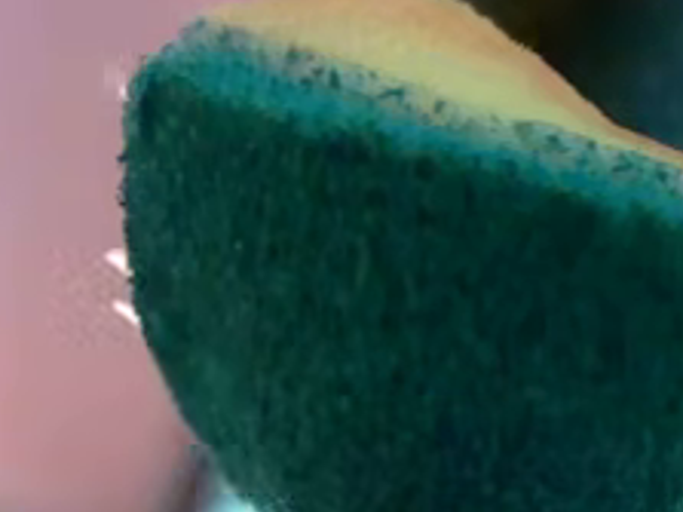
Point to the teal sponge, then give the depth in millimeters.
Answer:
(473, 400), 68 millimeters

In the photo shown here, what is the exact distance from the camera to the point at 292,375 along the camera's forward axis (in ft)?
0.244

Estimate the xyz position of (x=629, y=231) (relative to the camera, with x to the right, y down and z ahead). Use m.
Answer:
(0.020, -0.002, 0.067)

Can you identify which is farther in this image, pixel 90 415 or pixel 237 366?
pixel 90 415

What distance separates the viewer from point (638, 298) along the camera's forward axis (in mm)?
67

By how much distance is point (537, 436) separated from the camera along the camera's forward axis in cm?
6.8

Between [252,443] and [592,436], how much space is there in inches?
1.06

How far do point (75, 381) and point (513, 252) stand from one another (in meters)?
0.157

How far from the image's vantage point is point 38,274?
200mm

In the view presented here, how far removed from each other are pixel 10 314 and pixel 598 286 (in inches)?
6.29

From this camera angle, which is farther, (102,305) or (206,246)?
(102,305)

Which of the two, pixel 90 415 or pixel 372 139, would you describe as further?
pixel 90 415

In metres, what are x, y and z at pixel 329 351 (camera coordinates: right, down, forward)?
(-0.001, 0.007, 0.072)

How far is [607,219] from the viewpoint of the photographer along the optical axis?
0.067m

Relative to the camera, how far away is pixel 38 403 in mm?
210

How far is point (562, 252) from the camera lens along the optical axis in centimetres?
6.6

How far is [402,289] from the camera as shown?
0.068 metres

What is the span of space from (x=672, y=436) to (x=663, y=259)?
1.3 centimetres
